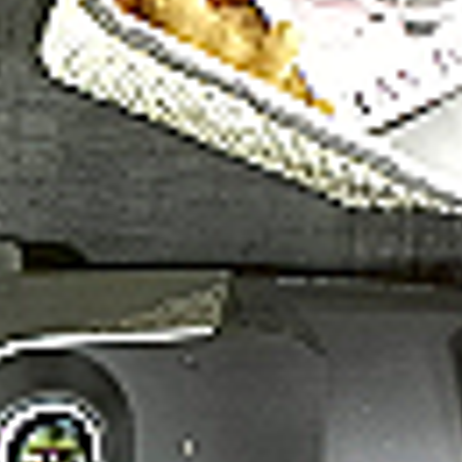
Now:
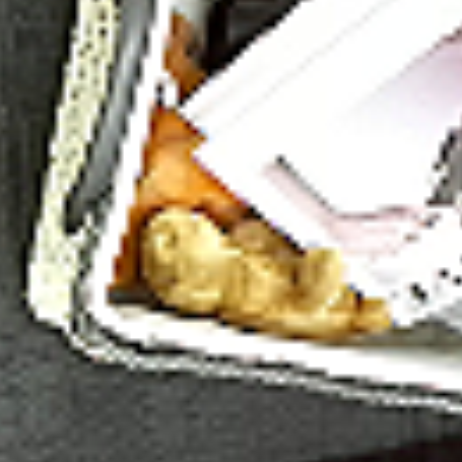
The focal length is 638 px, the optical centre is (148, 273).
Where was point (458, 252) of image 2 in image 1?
[396, 63]
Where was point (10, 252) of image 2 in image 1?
[32, 14]
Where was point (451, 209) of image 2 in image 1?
[394, 10]
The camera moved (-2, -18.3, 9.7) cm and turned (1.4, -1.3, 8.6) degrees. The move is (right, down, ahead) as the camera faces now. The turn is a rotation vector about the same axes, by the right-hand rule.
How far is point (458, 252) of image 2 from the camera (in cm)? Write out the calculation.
Same point in image 1: (396, 63)
Lens distortion: small
Corrected for the turn = (396, 63) rotated by (-1.4, 1.3, -8.6) degrees = (377, 43)
Disparity in y = 43 − 252 = -209 px
Pixels from centre = 43 − 273 = -230 px
Depth = (focal length × move down − pixels from centre × move ahead) ÷ disparity = (638 × (-18.3) − (-230) × 9.7) ÷ (-209) = (-11675.4 − (-2231)) ÷ (-209) = -9444.4 ÷ (-209) = 45.2 cm
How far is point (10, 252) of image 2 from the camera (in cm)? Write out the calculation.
Same point in image 1: (32, 14)
Lens distortion: small
Corrected for the turn = (32, 14) rotated by (-1.4, 1.3, -8.6) degrees = (12, 52)
Disparity in y = 52 − 252 = -200 px
Pixels from centre = 52 − 273 = -221 px
Depth = (focal length × move down − pixels from centre × move ahead) ÷ disparity = (638 × (-18.3) − (-221) × 9.7) ÷ (-200) = (-11675.4 − (-2143.7)) ÷ (-200) = -9531.7 ÷ (-200) = 47.7 cm
